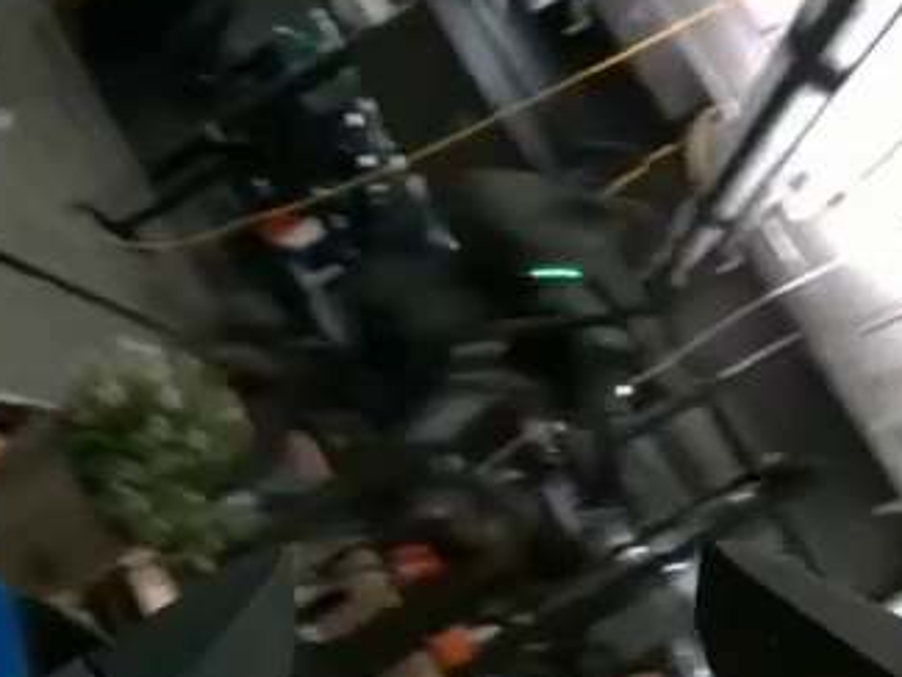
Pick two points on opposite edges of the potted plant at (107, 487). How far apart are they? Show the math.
Real size ≈ 14.8 cm
Endpoints: (48, 419), (178, 567)
Size in the image = √((178 - 48)² + (567 - 419)²) = 197 px
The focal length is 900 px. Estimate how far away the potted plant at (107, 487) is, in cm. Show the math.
Depth = focal length × real size / size in the image = 900 × 14.8 / 197 = 67.6 cm
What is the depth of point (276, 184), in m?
4.756
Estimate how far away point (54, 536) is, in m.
0.664
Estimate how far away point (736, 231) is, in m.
3.702
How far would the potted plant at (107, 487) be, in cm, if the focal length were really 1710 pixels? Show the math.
Depth = focal length × real size / size in the image = 1710 × 14.8 / 197 = 128.5 cm
